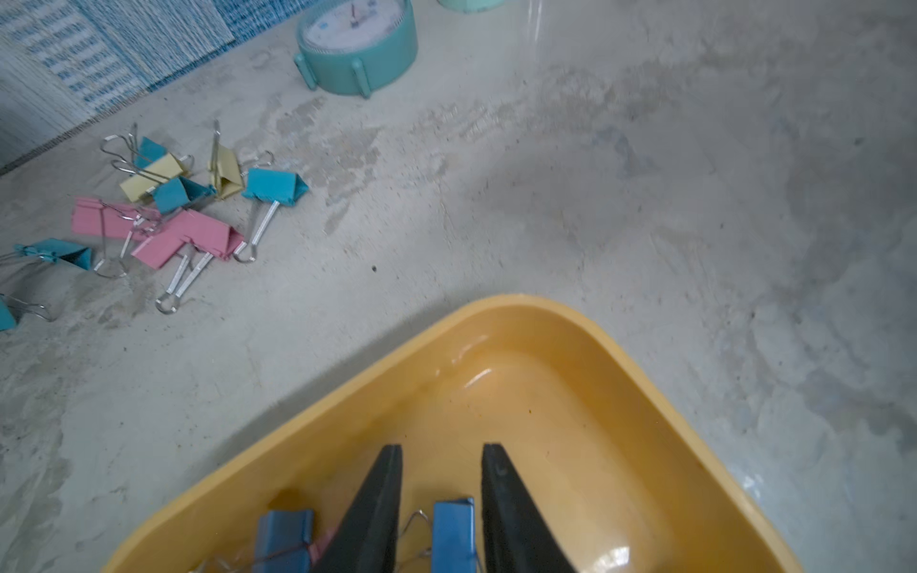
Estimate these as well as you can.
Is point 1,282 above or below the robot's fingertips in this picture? In the picture, point 1,282 is above the robot's fingertips.
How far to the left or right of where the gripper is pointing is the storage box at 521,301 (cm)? Looks like 3.3 centimetres right.
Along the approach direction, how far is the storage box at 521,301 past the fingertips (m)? About 0.057 metres, forward only.
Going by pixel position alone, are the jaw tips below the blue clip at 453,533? No.
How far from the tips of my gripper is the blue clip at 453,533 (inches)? Something like 2.7 inches.
